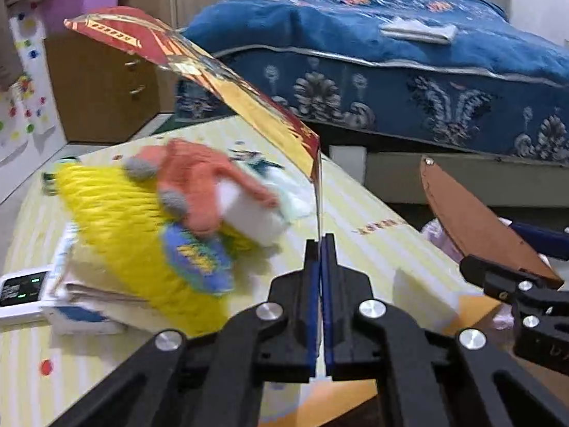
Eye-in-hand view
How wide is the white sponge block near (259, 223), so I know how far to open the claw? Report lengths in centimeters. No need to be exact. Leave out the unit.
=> 3
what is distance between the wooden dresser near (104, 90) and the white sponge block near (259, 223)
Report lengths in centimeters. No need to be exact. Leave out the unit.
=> 137
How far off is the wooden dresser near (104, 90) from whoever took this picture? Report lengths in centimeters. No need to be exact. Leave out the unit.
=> 118
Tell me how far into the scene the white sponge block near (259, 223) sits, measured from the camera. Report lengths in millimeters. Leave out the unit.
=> 255
